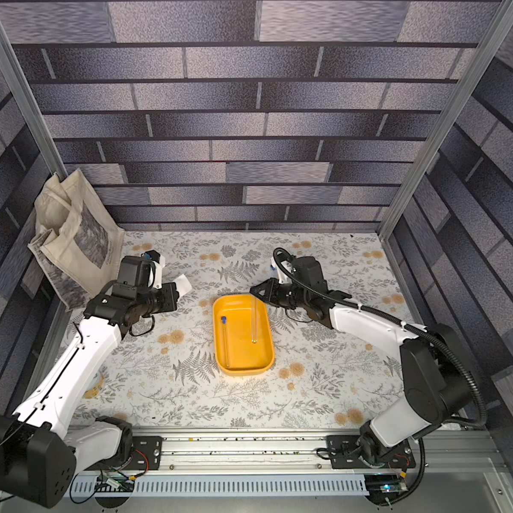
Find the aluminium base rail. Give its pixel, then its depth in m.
(211, 455), 0.767 m
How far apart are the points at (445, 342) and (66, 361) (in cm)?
57.9
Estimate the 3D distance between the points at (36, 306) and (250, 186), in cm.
80.0
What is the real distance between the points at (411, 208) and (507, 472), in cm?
78.0
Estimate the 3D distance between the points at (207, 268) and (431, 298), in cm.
74.0
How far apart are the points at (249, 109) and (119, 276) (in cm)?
63.5
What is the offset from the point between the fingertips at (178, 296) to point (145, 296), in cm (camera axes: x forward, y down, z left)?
-15.4, -1.7, 4.9
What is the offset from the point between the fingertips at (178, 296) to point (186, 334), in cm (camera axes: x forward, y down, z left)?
15.0, 13.5, -0.5
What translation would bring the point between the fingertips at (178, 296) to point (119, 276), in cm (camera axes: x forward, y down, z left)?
-20.7, -6.1, 8.7
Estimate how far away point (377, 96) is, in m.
0.89
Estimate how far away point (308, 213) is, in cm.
121.8
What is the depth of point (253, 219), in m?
1.24
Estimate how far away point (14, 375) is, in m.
0.84
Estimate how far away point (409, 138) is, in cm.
97.2
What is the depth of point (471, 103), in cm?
84.1
